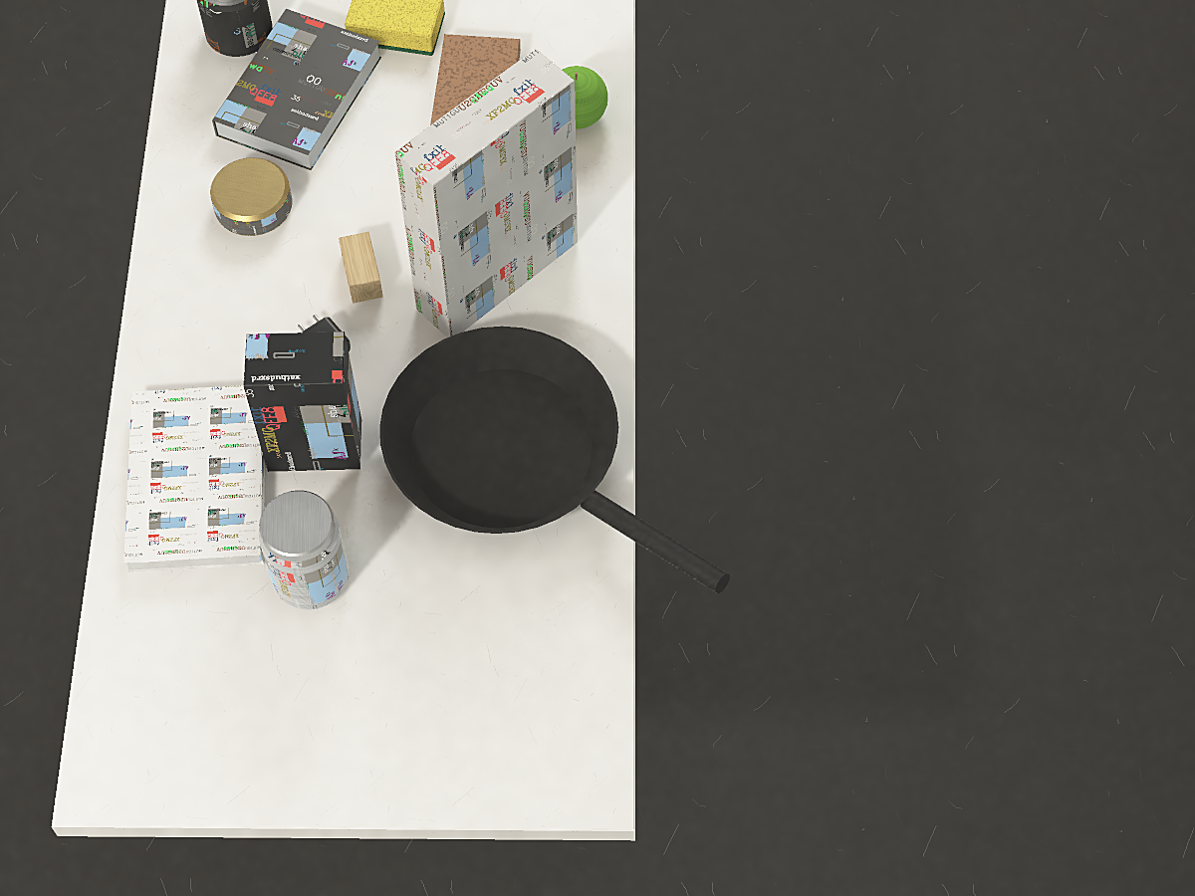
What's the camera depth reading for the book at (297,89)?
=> 7.8 feet.
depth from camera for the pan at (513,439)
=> 7.2 feet.
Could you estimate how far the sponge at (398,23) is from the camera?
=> 7.9 feet.
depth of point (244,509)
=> 7.0 feet.
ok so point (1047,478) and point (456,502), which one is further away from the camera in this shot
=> Point (1047,478).
